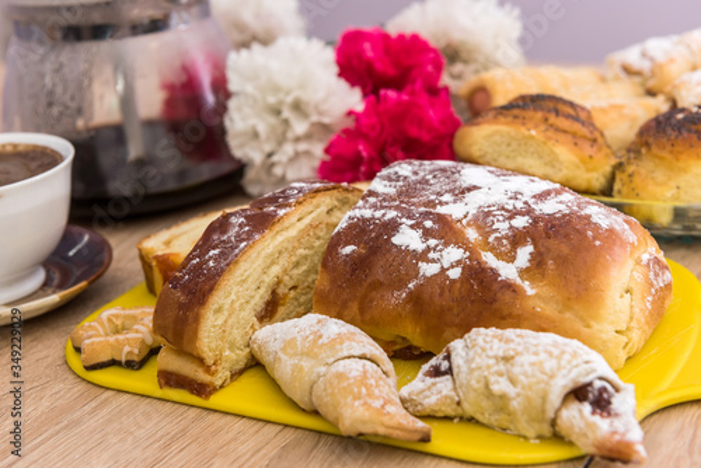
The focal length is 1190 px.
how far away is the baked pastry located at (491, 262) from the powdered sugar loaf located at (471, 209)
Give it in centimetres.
3.0 cm
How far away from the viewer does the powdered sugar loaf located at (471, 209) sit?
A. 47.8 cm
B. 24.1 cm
A.
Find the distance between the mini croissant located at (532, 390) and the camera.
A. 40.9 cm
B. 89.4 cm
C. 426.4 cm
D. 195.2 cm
A.
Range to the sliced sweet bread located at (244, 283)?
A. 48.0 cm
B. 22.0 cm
A.
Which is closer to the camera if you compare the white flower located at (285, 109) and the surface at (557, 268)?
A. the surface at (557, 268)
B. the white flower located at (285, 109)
A.
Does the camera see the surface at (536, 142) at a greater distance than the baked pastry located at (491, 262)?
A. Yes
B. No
A.
